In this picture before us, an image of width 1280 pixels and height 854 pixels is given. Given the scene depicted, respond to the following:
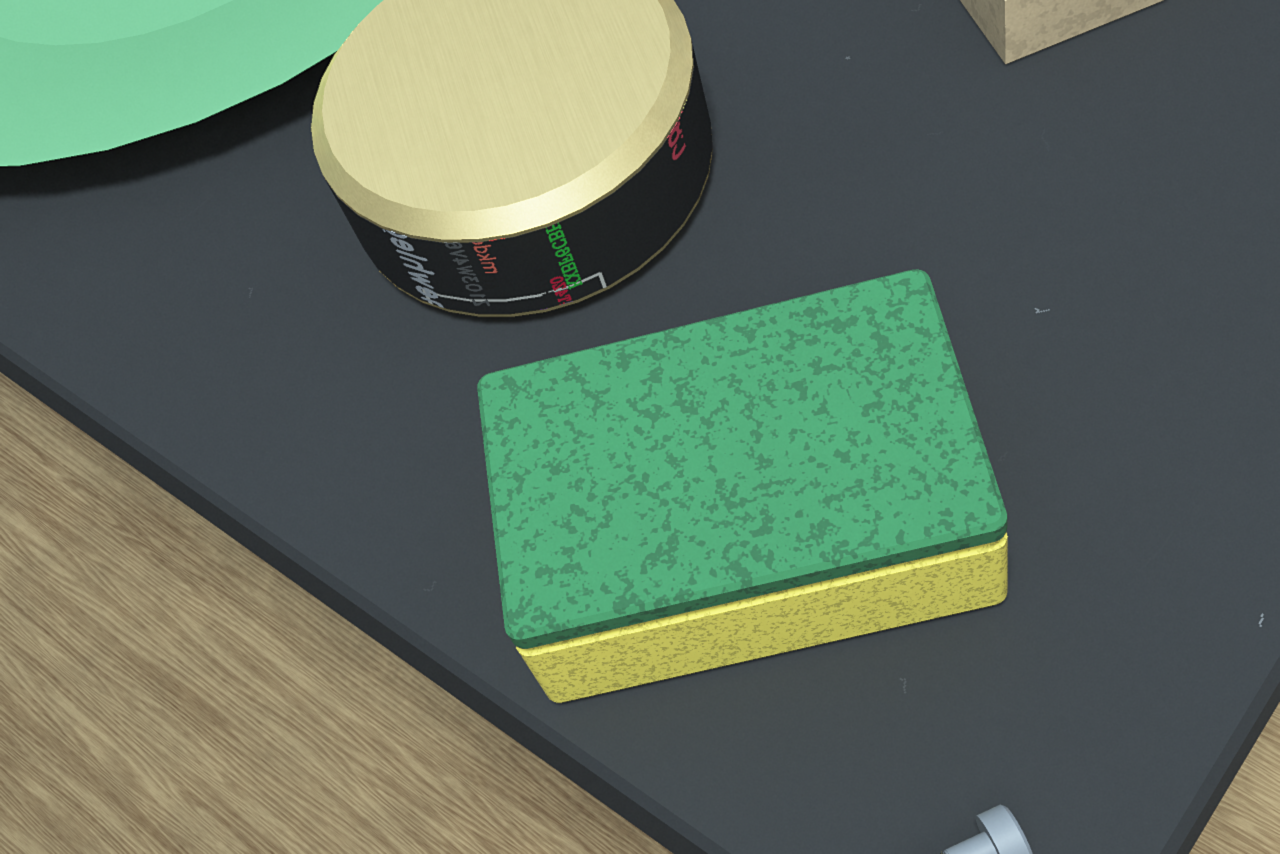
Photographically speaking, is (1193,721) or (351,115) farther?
(351,115)

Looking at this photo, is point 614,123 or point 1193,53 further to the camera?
point 1193,53

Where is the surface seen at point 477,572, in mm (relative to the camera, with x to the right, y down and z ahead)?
(-32, 29, 312)

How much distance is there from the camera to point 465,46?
341 millimetres

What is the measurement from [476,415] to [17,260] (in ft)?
0.44

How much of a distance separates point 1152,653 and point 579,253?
0.14m

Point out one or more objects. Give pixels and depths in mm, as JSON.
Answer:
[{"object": "can", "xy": [514, 145], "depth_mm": 322}]

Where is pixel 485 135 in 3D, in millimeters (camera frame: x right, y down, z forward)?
(-32, -61, 326)

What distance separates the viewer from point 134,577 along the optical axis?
1442 mm

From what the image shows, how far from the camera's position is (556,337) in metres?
0.34

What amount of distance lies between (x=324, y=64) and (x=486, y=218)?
0.360ft

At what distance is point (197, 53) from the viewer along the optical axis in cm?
39.4

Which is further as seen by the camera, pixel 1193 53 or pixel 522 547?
pixel 1193 53

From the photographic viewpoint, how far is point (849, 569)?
10.40 inches

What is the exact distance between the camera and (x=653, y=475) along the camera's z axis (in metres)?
0.28

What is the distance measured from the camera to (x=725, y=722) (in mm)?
285

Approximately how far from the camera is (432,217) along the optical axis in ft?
1.04
